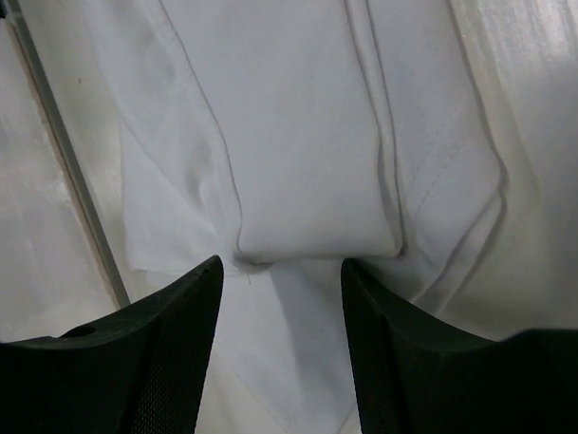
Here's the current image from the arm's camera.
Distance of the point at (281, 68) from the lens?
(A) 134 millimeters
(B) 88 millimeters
(A) 134 millimeters

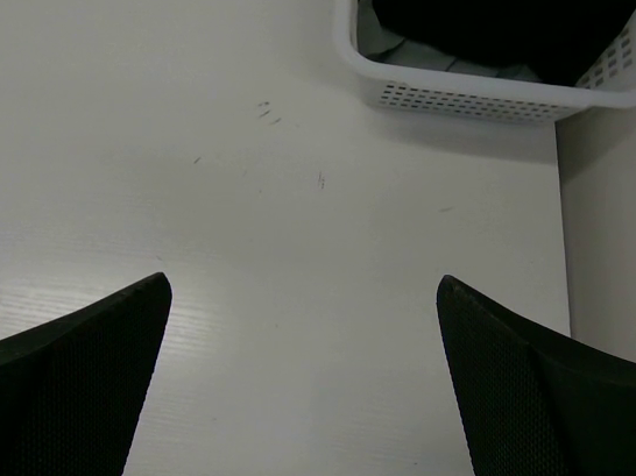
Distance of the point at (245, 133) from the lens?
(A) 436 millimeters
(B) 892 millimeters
(A) 436 millimeters

